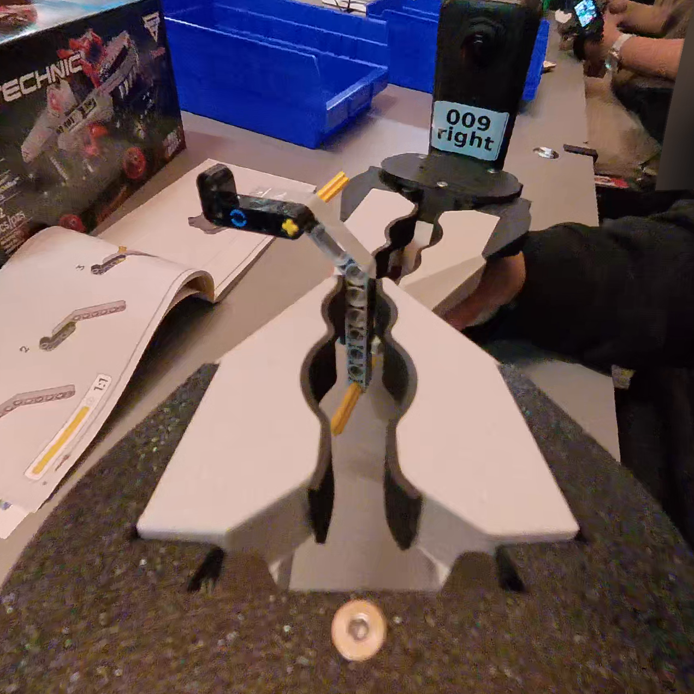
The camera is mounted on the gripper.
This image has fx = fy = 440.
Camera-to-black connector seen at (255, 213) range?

Around 12.2 cm.

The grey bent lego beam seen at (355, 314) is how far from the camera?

Around 13.8 cm.

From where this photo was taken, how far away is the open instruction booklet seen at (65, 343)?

Around 27.5 cm.

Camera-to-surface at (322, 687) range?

Around 4.7 cm.

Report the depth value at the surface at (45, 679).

Around 5.2 cm.

